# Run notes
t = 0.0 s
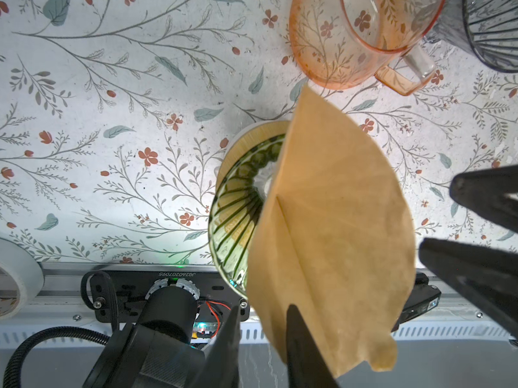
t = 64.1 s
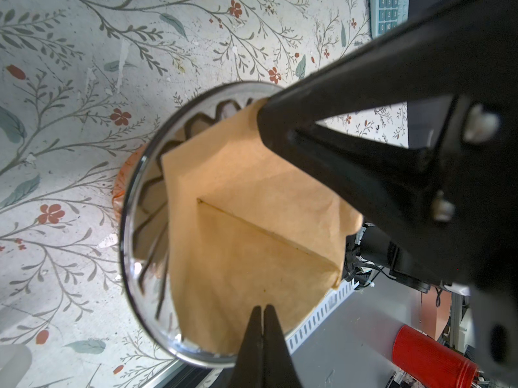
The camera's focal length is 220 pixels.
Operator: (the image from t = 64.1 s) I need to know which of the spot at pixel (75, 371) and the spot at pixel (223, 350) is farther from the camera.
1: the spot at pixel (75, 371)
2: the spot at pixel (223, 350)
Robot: 1
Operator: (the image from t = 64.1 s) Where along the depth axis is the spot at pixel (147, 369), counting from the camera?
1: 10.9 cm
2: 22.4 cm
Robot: 2
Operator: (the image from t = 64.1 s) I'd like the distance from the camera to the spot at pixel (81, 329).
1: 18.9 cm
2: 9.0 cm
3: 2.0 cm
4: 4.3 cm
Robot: 1
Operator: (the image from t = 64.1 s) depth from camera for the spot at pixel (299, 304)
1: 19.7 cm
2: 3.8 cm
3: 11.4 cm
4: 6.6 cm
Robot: 3
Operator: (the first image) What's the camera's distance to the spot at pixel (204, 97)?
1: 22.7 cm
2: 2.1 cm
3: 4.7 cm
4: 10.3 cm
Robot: 1
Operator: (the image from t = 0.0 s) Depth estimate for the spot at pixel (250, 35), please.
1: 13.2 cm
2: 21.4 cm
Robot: 2
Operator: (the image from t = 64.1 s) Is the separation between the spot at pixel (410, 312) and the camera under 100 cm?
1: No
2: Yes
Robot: 2
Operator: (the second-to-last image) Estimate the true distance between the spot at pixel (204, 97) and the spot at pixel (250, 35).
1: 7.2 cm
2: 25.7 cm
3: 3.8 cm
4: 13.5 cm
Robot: 1
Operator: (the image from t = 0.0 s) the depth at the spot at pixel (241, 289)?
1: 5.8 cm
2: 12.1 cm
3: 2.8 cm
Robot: 2
